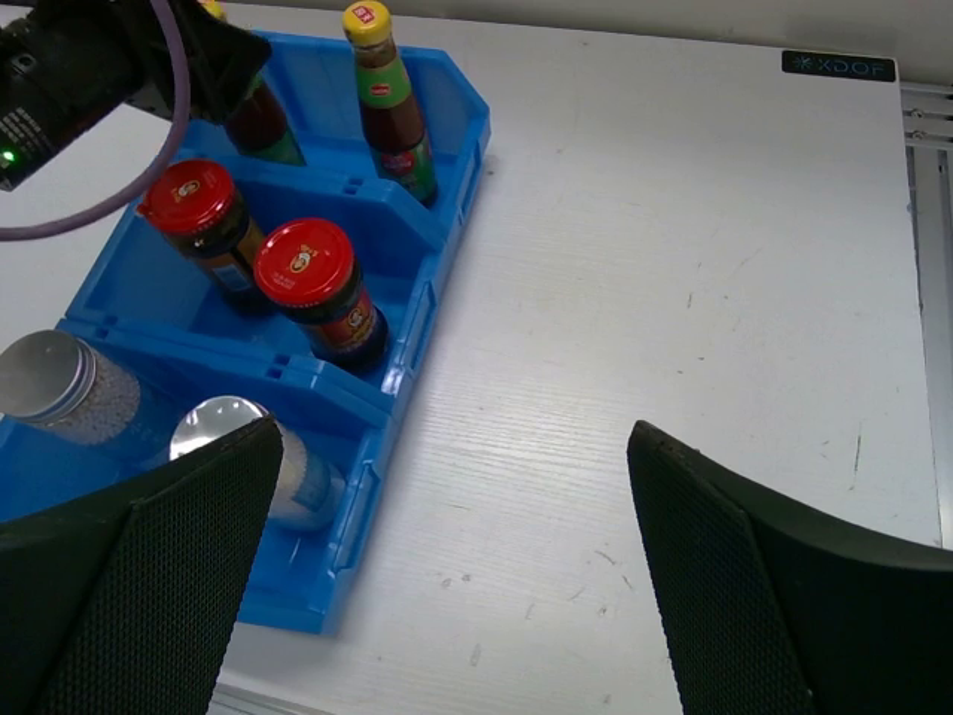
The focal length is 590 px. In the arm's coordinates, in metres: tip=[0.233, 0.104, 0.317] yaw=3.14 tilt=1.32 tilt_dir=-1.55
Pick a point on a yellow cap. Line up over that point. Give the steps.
Yellow cap: pixel (373, 29)
Spot straight below the gripper: (506, 562)
Gap right in the image ≈ -0.077 m
Gap up in the image ≈ 0.322 m
Image right, in the arm's axes = (cos(yaw), sin(yaw)) = (cos(3.14), sin(3.14)) = (-1.000, 0.002)
Image up, in the arm's axes = (-sin(yaw), cos(yaw)) = (-0.002, -1.000)
Move = gap right * image right + gap up * image up = -0.077 * (-1.000, 0.002) + 0.322 * (-0.002, -1.000) = (0.076, -0.322) m
New position = tip + move = (0.233, 0.104) + (0.076, -0.322) = (0.309, -0.218) m
Distance to move = sqrt(0.076^2 + (-0.322)^2) = 0.331 m
Lined up before the move (within 0.02 m)? 0.331 >= 0.02, so no
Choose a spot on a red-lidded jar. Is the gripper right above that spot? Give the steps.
Red-lidded jar: pixel (306, 267)
Spot straight below the gripper: (506, 562)
Gap right in the image ≈ -0.121 m
Gap up in the image ≈ 0.168 m
Image right, in the arm's axes = (cos(yaw), sin(yaw)) = (cos(3.14), sin(3.14)) = (-1.000, 0.002)
Image up, in the arm's axes = (-sin(yaw), cos(yaw)) = (-0.002, -1.000)
Move = gap right * image right + gap up * image up = -0.121 * (-1.000, 0.002) + 0.168 * (-0.002, -1.000) = (0.121, -0.168) m
New position = tip + move = (0.233, 0.104) + (0.121, -0.168) = (0.354, -0.064) m
Distance to move = sqrt(0.121^2 + (-0.168)^2) = 0.207 m
Lined up (within 0.02 m)? 0.207 >= 0.02, so no
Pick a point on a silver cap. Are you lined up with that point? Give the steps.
Silver cap: pixel (48, 368)
Spot straight below the gripper: (506, 562)
Gap right in the image ≈ -0.265 m
Gap up in the image ≈ 0.094 m
Image right, in the arm's axes = (cos(yaw), sin(yaw)) = (cos(3.14), sin(3.14)) = (-1.000, 0.002)
Image up, in the arm's axes = (-sin(yaw), cos(yaw)) = (-0.002, -1.000)
Move = gap right * image right + gap up * image up = -0.265 * (-1.000, 0.002) + 0.094 * (-0.002, -1.000) = (0.265, -0.095) m
New position = tip + move = (0.233, 0.104) + (0.265, -0.095) = (0.498, 0.009) m
Distance to move = sqrt(0.265^2 + (-0.095)^2) = 0.282 m
Lined up (within 0.02 m)? 0.282 >= 0.02, so no
